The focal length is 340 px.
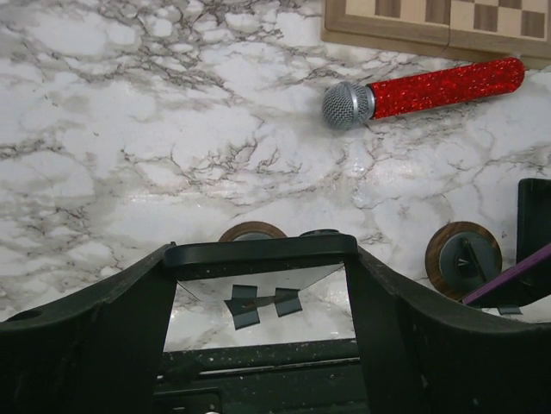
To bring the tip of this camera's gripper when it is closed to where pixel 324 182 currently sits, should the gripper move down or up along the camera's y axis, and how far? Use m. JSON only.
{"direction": "up", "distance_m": 0.051}

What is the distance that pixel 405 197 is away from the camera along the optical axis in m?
0.394

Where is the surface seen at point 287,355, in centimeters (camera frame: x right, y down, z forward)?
(1.1, 16.1, 37.5)

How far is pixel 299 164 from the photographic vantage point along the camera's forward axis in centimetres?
38.4

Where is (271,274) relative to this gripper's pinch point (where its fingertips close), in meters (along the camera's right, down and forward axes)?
(0.004, 0.011, 0.007)

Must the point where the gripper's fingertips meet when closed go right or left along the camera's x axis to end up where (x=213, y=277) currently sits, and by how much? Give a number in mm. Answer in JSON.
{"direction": "left", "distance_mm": 21}

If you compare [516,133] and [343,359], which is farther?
[516,133]

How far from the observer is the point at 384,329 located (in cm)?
9.8

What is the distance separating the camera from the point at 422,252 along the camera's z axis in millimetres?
393

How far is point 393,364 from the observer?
0.298ft

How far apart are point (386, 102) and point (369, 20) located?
101mm

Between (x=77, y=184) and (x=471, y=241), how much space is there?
1.436 ft

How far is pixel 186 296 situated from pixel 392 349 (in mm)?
309

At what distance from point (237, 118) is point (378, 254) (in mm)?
224

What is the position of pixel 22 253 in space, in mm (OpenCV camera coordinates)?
(-270, 44, 352)

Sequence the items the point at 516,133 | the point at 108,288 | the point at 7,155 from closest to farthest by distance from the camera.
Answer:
the point at 108,288 → the point at 7,155 → the point at 516,133

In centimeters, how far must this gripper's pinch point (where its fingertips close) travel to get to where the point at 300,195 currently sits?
23.9

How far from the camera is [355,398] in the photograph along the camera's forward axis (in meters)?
0.380

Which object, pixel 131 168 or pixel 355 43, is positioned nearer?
pixel 131 168

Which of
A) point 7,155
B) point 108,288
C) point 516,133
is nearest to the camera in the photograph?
point 108,288

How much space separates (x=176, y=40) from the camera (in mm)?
377

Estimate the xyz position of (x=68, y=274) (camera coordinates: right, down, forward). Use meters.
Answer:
(-0.223, 0.068, 0.356)

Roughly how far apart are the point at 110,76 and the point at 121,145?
0.078m

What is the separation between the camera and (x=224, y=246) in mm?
122

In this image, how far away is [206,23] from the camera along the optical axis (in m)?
0.381

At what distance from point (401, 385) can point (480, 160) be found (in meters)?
0.400
